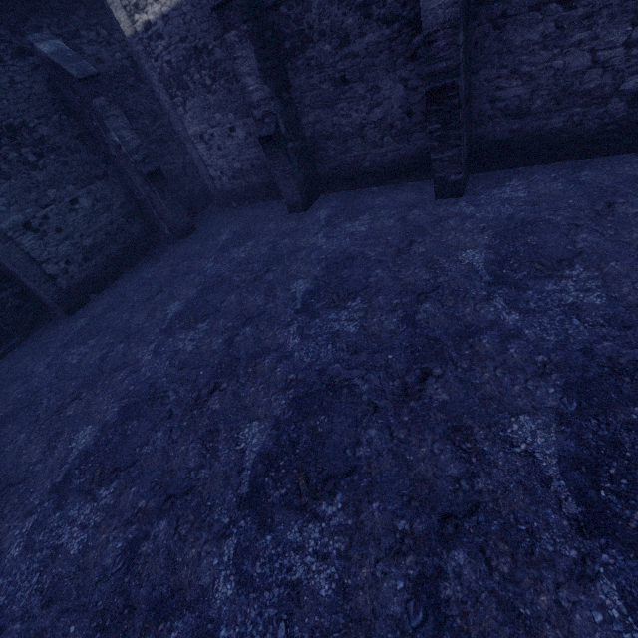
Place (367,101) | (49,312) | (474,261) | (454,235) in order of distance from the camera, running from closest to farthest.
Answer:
1. (474,261)
2. (454,235)
3. (367,101)
4. (49,312)

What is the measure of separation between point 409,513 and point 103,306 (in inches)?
379

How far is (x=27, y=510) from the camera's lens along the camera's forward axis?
4.69 m

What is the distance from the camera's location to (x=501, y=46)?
6141 mm

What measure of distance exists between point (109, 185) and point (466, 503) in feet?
39.9

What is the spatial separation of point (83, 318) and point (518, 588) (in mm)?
10749

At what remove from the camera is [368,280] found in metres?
6.12

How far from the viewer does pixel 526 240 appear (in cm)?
551

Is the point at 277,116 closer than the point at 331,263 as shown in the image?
No

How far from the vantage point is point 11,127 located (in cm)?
801

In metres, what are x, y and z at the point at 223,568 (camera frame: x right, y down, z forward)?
(-0.99, 2.60, 3.32)

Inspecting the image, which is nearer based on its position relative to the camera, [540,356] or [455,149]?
[540,356]

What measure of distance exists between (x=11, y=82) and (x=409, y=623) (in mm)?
13011

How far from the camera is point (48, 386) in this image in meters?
7.01

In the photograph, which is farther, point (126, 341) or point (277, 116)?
point (277, 116)

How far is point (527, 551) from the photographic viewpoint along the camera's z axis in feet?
8.82

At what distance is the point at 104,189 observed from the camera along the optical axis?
9.90 meters

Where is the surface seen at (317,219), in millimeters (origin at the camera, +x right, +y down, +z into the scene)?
(-42, -2760, 8875)

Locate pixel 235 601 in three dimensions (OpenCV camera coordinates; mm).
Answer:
(-804, 2730, 3082)

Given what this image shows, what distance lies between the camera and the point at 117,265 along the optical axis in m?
10.4

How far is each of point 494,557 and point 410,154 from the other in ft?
27.5

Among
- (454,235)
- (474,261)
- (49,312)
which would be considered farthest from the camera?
(49,312)

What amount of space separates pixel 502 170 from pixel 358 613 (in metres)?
8.71
